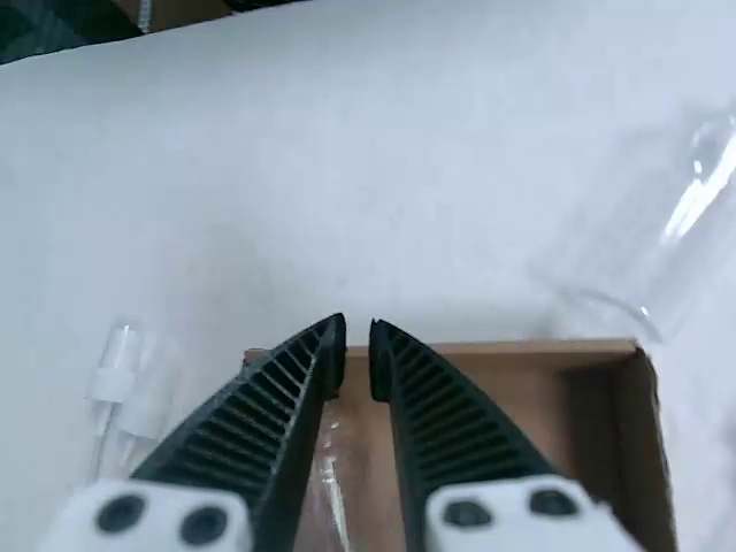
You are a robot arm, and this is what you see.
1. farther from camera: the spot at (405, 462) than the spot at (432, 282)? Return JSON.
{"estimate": false}
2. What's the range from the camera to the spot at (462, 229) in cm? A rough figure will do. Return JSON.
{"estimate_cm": 27}
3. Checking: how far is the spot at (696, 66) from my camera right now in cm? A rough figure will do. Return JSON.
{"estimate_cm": 26}
